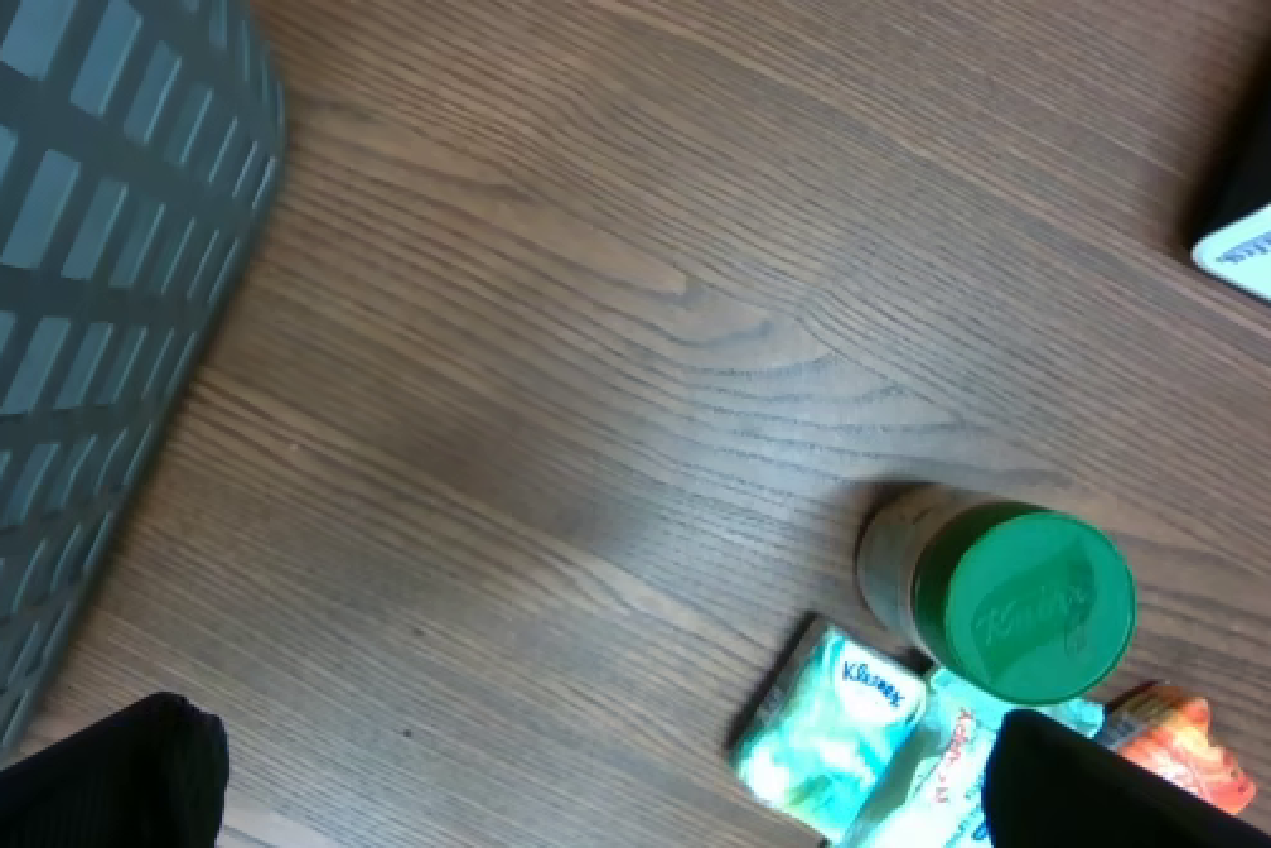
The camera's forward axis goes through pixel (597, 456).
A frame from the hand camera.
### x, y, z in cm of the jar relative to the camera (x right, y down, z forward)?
13.0, 4.0, 26.6

